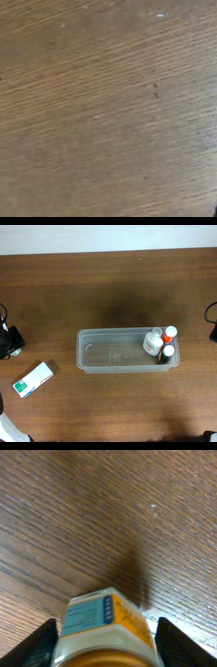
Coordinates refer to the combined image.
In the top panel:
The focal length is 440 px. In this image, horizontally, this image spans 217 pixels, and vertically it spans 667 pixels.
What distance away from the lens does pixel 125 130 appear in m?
0.28

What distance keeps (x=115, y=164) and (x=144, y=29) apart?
8.8 cm

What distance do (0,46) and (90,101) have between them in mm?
64

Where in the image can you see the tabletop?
[155,29]

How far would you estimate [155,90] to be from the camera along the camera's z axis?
0.28m

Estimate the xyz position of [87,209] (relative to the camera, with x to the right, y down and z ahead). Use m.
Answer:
(-0.015, 0.067, 0.303)

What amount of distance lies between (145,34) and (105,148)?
7.6 cm

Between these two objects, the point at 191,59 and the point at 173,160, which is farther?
the point at 173,160

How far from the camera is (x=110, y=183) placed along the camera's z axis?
0.973 feet

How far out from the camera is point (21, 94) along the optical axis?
27.2 cm

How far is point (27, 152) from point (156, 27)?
0.11 meters

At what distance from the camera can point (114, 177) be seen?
295 millimetres

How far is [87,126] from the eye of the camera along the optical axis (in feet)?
0.93

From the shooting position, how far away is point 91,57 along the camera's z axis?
0.873ft

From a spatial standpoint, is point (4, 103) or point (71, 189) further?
point (71, 189)

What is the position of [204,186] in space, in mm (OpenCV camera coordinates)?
(57, 48, 300)

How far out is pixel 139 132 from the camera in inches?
11.22
